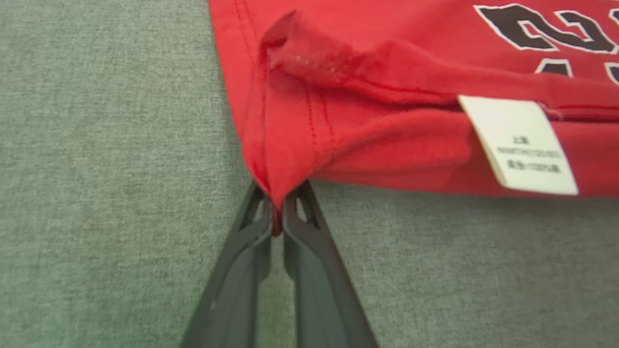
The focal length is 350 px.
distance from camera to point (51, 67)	5 in
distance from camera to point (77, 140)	4 in
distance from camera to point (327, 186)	5 in
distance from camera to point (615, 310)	5 in
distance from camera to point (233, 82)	5 in
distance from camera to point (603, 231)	6 in
